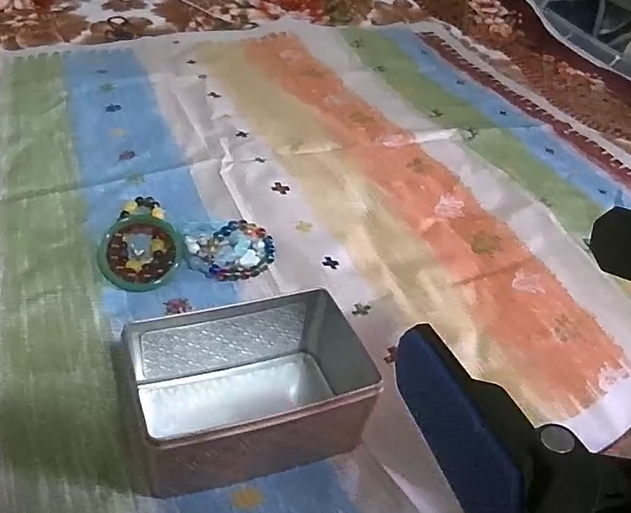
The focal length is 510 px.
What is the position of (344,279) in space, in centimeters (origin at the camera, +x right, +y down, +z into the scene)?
(2.6, 2.1, 45.1)

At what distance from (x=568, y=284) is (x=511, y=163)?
0.23 metres

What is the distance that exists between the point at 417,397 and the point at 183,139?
530 millimetres

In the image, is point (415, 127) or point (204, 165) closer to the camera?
point (204, 165)

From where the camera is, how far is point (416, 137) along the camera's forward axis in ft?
2.20

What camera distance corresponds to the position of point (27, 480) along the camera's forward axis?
0.26m

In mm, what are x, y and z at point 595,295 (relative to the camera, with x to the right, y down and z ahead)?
(300, 49, 483)

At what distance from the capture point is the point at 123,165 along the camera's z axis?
1.729ft

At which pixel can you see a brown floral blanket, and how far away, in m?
(98, 7), 0.846 m

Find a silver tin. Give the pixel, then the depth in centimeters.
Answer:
(251, 394), 34.7 centimeters

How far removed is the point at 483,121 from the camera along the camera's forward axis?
2.463ft

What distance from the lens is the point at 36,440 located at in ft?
0.91

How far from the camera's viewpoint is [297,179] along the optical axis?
1.807 ft

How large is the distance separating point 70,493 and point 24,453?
1.66 inches

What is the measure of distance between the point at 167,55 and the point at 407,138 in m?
0.41

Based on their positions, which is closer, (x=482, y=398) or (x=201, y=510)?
(x=482, y=398)

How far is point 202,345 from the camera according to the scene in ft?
1.09

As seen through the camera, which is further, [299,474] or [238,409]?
[238,409]

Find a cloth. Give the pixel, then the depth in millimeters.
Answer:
(347, 157), 600 millimeters

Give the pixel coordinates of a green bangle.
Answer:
(141,257)

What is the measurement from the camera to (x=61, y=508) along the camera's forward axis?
0.25m
